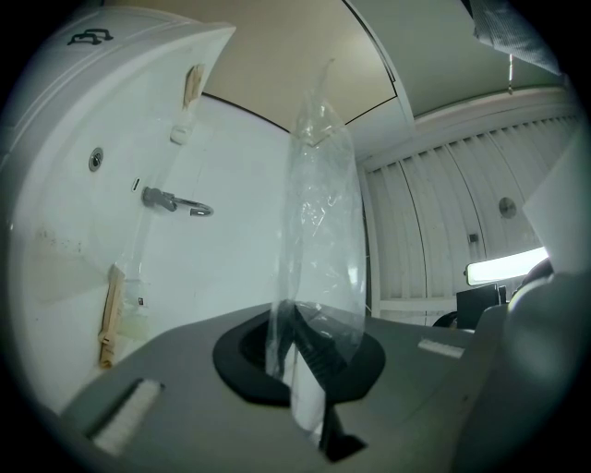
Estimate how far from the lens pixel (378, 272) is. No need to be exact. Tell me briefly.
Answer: Along the camera's viewing axis, pixel (378, 272) is 1.4 m out.
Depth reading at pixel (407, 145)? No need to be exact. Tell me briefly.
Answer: The camera sees pixel (407, 145) at a depth of 1.3 m.
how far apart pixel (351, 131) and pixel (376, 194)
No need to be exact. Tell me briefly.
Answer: Measured in 3D, the distance from pixel (351, 131) to pixel (376, 194) is 0.9 m.
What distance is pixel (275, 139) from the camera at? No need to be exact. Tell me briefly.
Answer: The distance between the lens and pixel (275, 139) is 0.9 m.
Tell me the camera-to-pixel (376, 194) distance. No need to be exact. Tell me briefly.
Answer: The distance between the lens and pixel (376, 194) is 1.7 m.
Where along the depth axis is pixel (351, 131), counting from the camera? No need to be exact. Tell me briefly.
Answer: Pixel (351, 131) has a depth from the camera of 1.3 m.
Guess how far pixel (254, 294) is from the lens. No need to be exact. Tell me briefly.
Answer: Pixel (254, 294) appears at a camera distance of 0.6 m.
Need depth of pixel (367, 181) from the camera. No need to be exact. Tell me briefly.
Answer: The camera is separated from pixel (367, 181) by 1.8 m.
